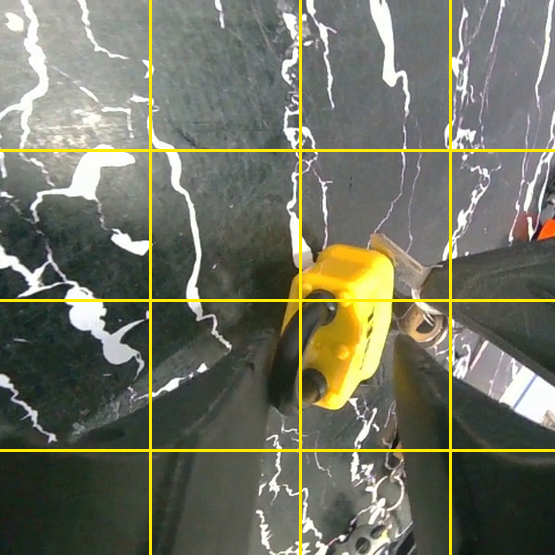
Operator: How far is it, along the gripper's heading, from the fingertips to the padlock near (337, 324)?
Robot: 5 mm
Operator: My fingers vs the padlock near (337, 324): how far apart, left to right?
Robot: 2 mm right
